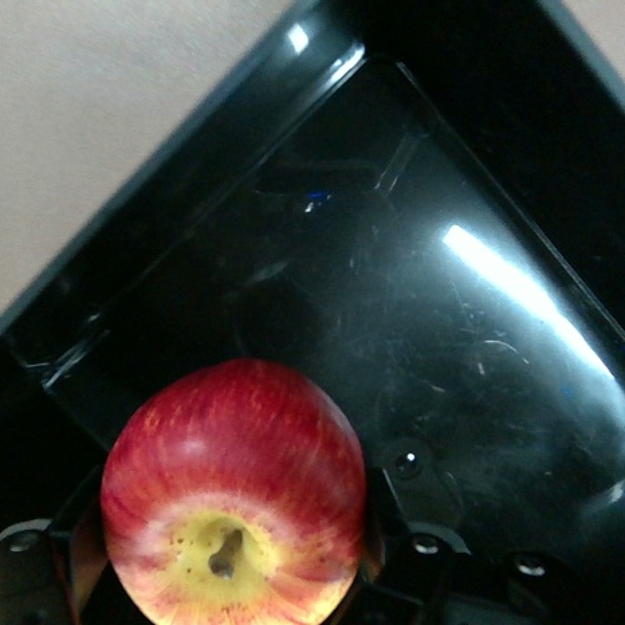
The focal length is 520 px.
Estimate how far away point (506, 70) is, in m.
0.142
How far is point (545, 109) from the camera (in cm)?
14.0
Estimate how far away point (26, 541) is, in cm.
11.2
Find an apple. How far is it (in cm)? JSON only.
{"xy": [232, 490], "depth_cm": 11.9}
